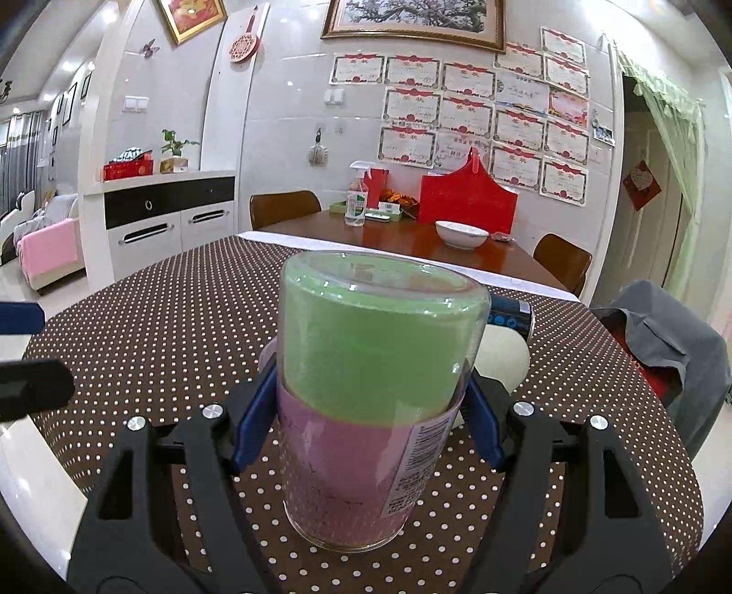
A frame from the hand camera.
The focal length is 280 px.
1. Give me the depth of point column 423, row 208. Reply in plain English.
45.3 in from the camera.
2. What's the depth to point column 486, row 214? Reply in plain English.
The camera is 42.4 in from point column 486, row 214.
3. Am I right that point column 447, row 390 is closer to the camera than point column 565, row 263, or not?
Yep
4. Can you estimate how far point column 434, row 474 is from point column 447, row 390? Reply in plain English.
Approximately 5.2 in.
